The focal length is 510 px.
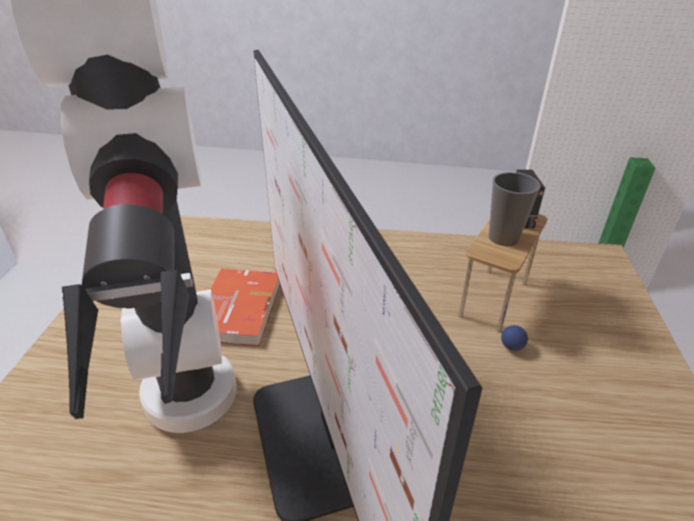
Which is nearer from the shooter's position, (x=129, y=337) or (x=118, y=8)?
(x=118, y=8)

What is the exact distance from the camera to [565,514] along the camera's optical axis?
0.64m

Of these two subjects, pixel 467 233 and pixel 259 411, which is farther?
pixel 467 233

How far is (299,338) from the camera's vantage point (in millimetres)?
742

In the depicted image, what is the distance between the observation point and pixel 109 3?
17.99 inches

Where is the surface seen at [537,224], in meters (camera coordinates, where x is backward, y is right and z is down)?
(-0.906, 0.339, -0.064)

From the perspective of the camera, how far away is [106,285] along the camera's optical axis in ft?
1.38

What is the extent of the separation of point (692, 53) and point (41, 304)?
2577mm

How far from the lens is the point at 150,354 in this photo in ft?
2.14

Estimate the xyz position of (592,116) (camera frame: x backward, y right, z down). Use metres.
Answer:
(-1.796, 0.867, -0.506)

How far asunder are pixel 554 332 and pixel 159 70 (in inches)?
29.51

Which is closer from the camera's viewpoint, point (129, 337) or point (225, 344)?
point (129, 337)

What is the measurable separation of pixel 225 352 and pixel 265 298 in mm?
125

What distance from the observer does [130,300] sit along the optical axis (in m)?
0.44

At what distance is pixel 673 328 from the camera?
202.3 centimetres

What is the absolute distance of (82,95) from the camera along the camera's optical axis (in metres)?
0.49

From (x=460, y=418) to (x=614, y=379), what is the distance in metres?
0.70

